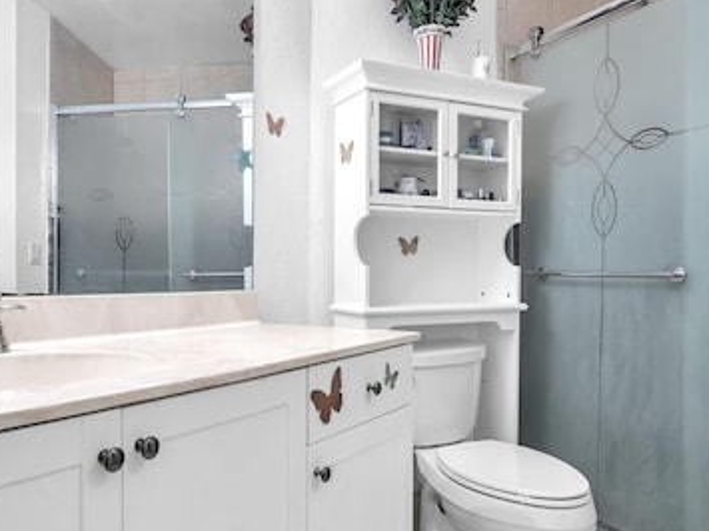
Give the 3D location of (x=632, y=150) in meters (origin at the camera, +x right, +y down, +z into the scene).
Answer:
(0.90, -0.38, 2.11)

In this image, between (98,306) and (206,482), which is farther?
(98,306)

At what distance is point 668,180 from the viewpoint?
2009 mm

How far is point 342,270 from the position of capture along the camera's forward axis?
1.90 metres

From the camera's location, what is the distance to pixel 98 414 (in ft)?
2.23

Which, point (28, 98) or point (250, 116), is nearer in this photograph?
point (28, 98)

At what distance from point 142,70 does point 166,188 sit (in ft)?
1.04

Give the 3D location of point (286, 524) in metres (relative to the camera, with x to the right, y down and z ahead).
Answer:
(-0.12, 0.45, 0.98)

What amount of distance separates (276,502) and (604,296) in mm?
1589

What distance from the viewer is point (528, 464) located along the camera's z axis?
1.71 m

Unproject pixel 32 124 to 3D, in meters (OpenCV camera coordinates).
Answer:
(-0.73, -0.32, 1.24)

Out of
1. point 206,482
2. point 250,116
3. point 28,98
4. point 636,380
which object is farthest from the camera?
point 636,380

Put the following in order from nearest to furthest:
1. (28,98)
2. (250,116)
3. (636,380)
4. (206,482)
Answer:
1. (206,482)
2. (28,98)
3. (250,116)
4. (636,380)

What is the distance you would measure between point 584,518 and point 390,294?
879 millimetres

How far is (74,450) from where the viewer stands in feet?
2.14

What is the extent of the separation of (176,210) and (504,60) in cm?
150

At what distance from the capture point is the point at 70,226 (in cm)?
132

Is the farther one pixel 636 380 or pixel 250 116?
pixel 636 380

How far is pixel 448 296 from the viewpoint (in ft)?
7.15

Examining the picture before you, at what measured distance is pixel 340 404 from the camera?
115cm

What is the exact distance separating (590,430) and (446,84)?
4.28 ft

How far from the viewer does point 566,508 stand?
1.49m

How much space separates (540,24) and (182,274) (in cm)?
181
